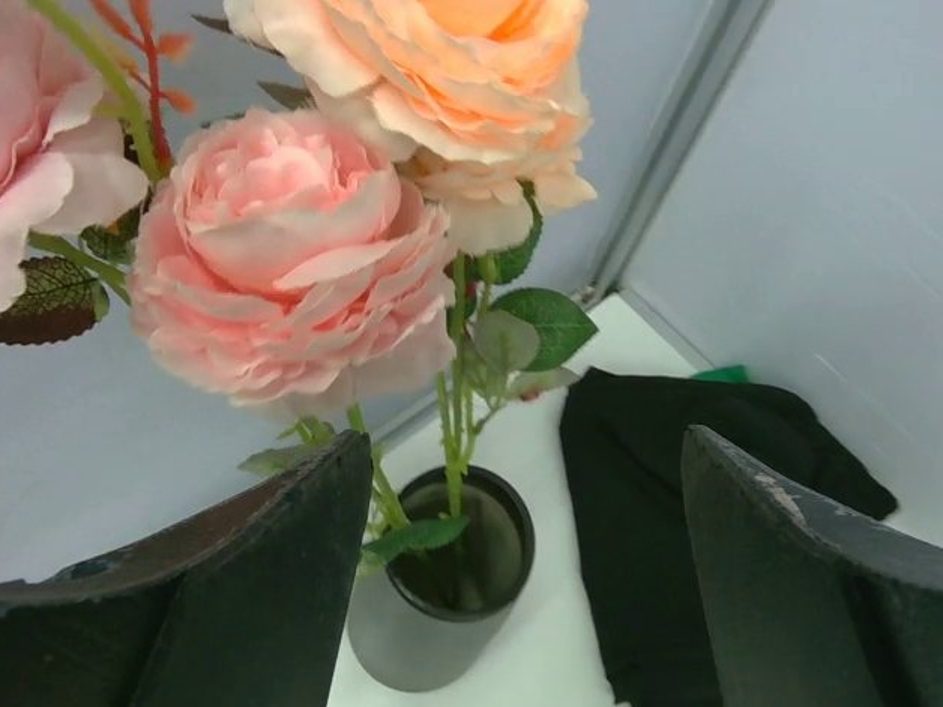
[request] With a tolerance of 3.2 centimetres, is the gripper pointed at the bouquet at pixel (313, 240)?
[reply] nope
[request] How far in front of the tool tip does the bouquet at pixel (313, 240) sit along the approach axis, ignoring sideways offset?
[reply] 14 millimetres
